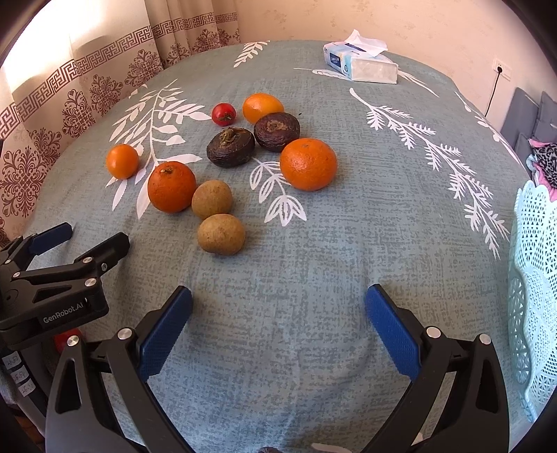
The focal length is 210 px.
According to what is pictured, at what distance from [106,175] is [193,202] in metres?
0.169

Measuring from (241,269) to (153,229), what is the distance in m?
0.078

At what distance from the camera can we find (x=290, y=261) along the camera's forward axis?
4.81 inches

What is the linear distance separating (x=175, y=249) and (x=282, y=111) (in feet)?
0.510

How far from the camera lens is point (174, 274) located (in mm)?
121

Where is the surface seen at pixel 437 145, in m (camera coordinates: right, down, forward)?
(0.180, -0.093, 0.176)

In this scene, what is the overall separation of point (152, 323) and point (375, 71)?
0.399 m

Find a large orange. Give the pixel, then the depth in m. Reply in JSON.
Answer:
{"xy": [308, 164], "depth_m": 0.130}

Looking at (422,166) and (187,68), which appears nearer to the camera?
(422,166)

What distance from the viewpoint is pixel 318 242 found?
0.128 m

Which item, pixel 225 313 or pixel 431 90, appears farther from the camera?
pixel 431 90

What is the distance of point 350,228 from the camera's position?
0.131 m

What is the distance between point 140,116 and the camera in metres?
0.262

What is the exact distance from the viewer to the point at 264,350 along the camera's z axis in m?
0.095

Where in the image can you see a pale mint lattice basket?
(533,279)

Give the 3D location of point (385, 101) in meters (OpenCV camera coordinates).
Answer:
(0.148, -0.171, 0.225)

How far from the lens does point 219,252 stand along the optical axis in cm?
11.8

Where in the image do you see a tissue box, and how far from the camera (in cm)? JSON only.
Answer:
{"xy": [360, 63], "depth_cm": 23.7}

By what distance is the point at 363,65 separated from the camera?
0.241 m

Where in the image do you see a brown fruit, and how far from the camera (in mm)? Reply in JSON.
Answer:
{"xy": [221, 233], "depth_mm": 113}

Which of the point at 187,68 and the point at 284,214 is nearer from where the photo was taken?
the point at 284,214
